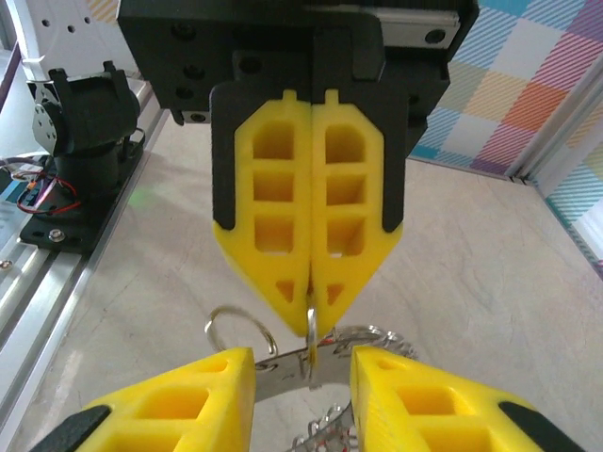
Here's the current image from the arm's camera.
What's the distance to point 410,378 from the camera position?
(A) 3.9 centimetres (B) 7.3 centimetres
(B) 7.3 centimetres
Seen from the camera, which is farther off, point 445,205 or point 18,189?
(A) point 445,205 (B) point 18,189
(A) point 445,205
i need the depth for point 218,284
(A) 13.1 centimetres (B) 39.3 centimetres (C) 27.2 centimetres (D) 18.9 centimetres
(B) 39.3 centimetres
Find the distance between point 204,163 and the camera.
(A) 16.4 centimetres (B) 35.9 centimetres (C) 24.2 centimetres (D) 53.1 centimetres
(D) 53.1 centimetres
